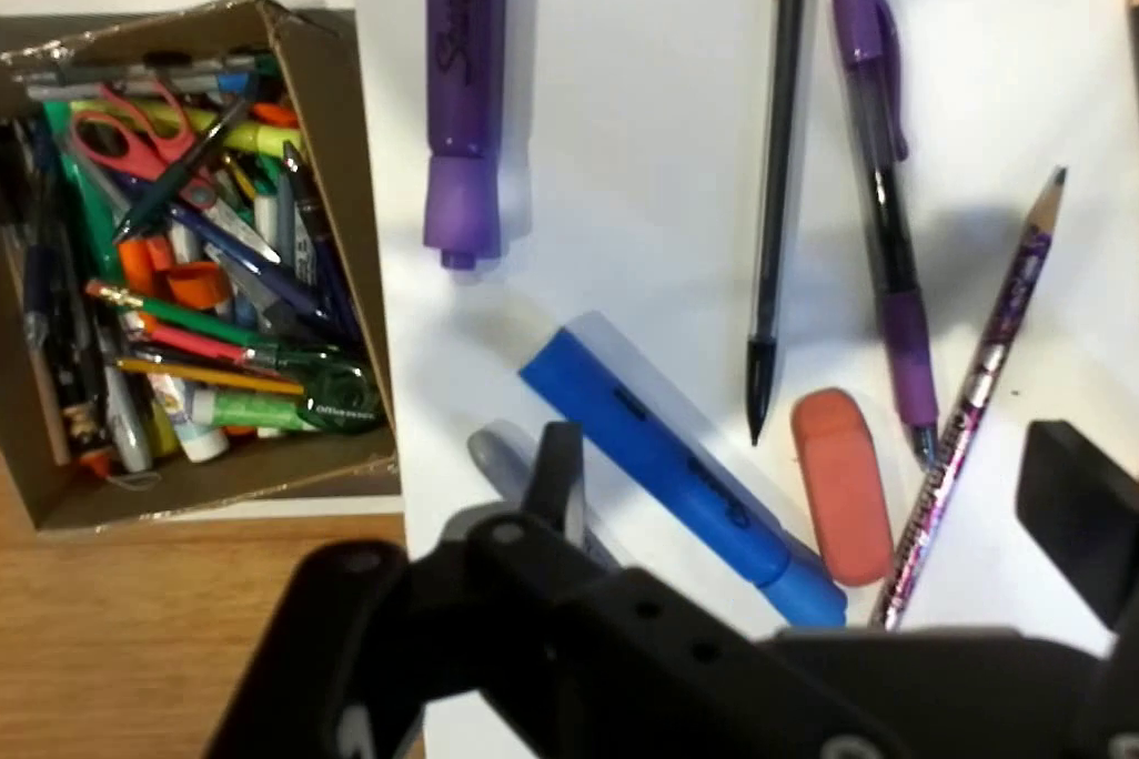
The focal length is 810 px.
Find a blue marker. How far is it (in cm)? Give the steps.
Pixel: (568, 377)
Endpoints: (669, 510), (708, 469)
Span in the image = √((708 - 669)² + (510 - 469)²) = 57 px
Real span ≈ 1.6 cm
Depth = focal length · real span / span in the image = 810 · 1.6 / 57 = 22.7 cm
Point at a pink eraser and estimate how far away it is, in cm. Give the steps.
Pixel: (829, 433)
Endpoints: (822, 391), (864, 582)
Span in the image = √((864 - 822)² + (582 - 391)²) = 196 px
Real span ≈ 6.2 cm
Depth = focal length · real span / span in the image = 810 · 6.2 / 196 = 25.6 cm
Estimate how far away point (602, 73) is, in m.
0.213
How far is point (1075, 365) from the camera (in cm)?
24.5
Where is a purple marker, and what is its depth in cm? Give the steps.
Pixel: (470, 180)
Endpoints: (428, 114), (499, 115)
Span in the image = √((499 - 428)² + (115 - 114)²) = 71 px
Real span ≈ 1.7 cm
Depth = focal length · real span / span in the image = 810 · 1.7 / 71 = 19.4 cm
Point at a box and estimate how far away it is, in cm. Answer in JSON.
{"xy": [326, 466], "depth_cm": 43.9}
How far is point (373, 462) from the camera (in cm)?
43.3
